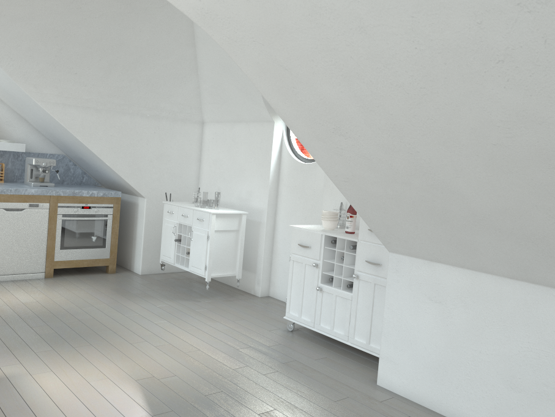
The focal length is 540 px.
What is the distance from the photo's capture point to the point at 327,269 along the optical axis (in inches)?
176

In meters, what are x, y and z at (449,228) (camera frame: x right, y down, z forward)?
(0.92, 0.10, 2.92)

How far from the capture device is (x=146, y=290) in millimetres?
5712

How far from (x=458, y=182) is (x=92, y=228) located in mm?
4674

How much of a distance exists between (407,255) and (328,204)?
1624mm

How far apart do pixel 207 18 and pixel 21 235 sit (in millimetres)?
4100

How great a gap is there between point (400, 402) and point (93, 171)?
4.74 metres

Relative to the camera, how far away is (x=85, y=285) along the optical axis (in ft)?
18.8

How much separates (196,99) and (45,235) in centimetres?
225

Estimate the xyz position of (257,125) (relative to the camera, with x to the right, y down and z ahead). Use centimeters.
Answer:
(-22, -91, 592)

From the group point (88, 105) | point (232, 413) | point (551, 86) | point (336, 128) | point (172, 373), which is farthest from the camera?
point (88, 105)

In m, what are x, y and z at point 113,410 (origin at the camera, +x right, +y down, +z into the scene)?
(-0.91, 1.12, 3.03)

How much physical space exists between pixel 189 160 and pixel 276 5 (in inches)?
183

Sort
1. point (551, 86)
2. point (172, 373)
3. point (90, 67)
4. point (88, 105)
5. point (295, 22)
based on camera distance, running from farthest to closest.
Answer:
point (88, 105)
point (90, 67)
point (172, 373)
point (295, 22)
point (551, 86)

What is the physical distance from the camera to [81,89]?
5.60 metres

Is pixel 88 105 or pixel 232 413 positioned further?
pixel 88 105

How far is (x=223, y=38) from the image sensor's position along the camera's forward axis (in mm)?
2564

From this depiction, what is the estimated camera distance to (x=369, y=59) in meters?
2.12

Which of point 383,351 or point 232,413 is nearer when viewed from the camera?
point 232,413

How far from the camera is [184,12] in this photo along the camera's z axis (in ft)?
8.39

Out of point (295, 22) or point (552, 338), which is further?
point (552, 338)

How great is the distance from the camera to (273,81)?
2.64 metres

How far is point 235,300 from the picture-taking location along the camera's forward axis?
18.5 feet
